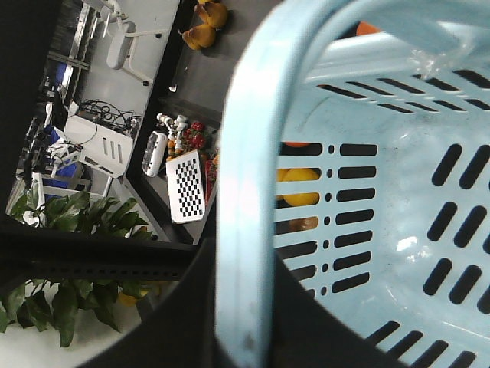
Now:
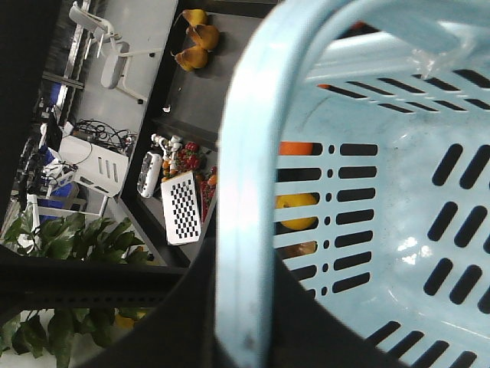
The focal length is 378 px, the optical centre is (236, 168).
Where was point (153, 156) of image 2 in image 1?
[158, 135]
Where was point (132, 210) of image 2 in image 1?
[136, 189]
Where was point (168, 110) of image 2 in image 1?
[174, 89]
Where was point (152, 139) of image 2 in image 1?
[158, 119]
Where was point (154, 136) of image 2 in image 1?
[159, 115]
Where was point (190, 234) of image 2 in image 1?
[194, 212]
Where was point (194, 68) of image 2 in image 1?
[201, 47]
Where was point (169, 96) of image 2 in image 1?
[175, 75]
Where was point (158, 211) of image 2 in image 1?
[162, 191]
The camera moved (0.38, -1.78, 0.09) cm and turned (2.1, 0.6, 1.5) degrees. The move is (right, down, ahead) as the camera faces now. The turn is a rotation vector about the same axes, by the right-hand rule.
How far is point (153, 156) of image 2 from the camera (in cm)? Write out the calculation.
Match in image 1: (158, 135)
Lens distortion: small
Corrected for the turn = (158, 135) rotated by (-2.1, -0.6, -1.5) degrees = (153, 151)
Parallax in y = 151 - 156 = -5 px, too small to triangulate
Depth by eye ≈ 138.9 cm
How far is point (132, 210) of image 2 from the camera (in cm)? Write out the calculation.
Match in image 1: (136, 189)
Lens distortion: small
Corrected for the turn = (136, 189) rotated by (-2.1, -0.6, -1.5) degrees = (132, 206)
Parallax in y = 206 - 210 = -4 px, too small to triangulate
Depth by eye ≈ 142.9 cm
